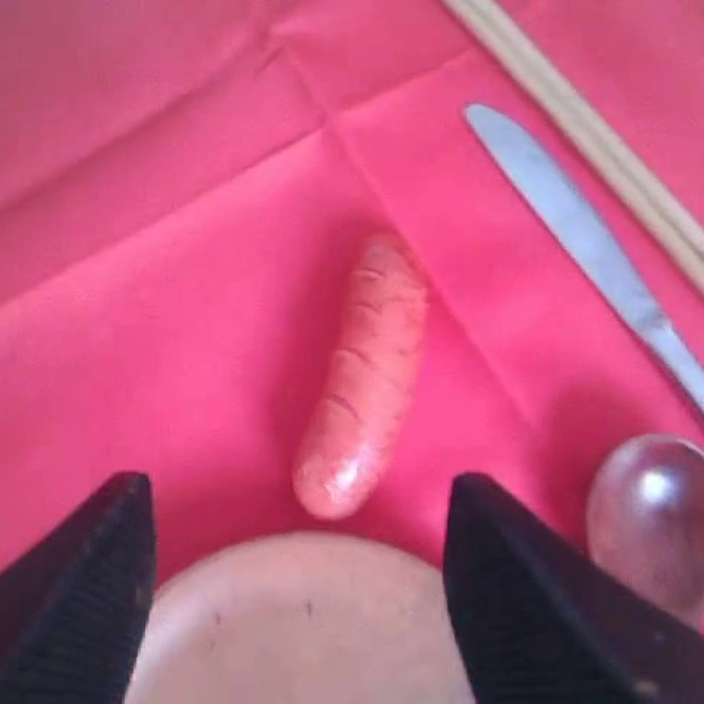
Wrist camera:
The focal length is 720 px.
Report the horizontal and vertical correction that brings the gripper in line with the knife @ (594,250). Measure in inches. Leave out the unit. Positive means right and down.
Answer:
4.0, -0.4
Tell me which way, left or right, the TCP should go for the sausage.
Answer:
right
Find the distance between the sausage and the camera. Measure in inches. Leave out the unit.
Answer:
8.6
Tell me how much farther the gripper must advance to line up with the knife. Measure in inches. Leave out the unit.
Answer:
5.5
